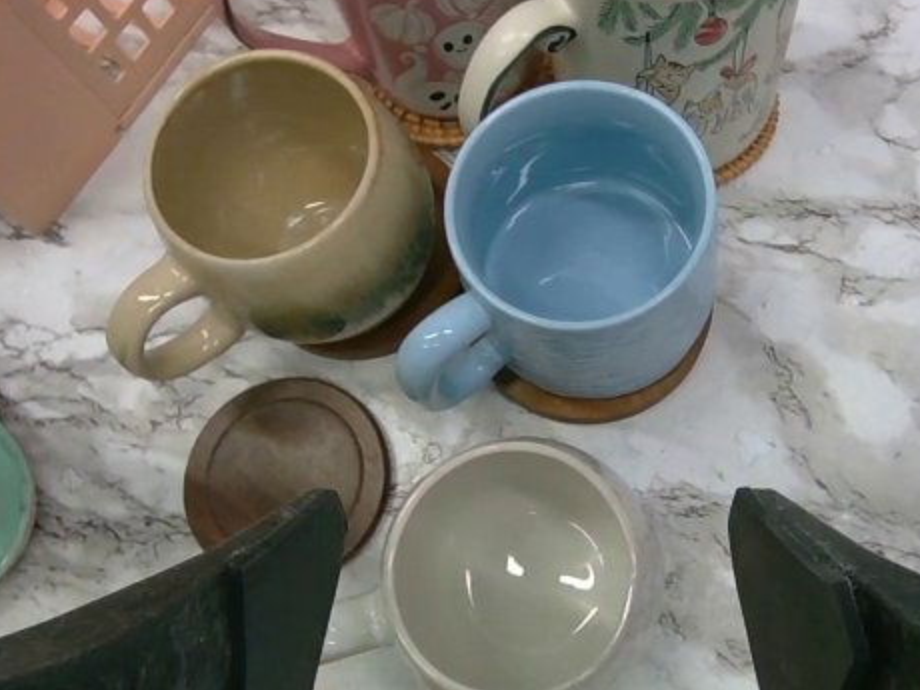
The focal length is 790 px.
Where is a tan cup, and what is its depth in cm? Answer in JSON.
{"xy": [291, 197], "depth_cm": 34.0}
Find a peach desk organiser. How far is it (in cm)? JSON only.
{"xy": [59, 21], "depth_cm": 33.5}
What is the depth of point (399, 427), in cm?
34.5
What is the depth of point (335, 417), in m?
0.34
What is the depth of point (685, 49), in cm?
27.7
